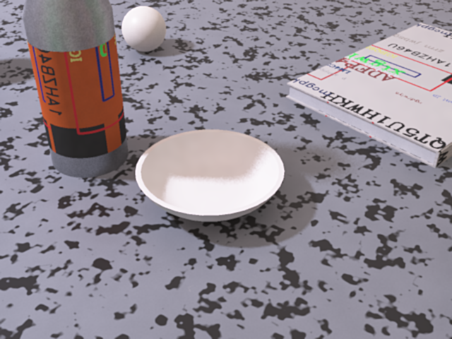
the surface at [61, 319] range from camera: 0.272 meters
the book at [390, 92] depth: 0.436 meters
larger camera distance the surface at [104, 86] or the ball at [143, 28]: The ball at [143, 28]
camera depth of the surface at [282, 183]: 0.362 meters
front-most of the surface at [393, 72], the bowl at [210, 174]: The bowl at [210, 174]
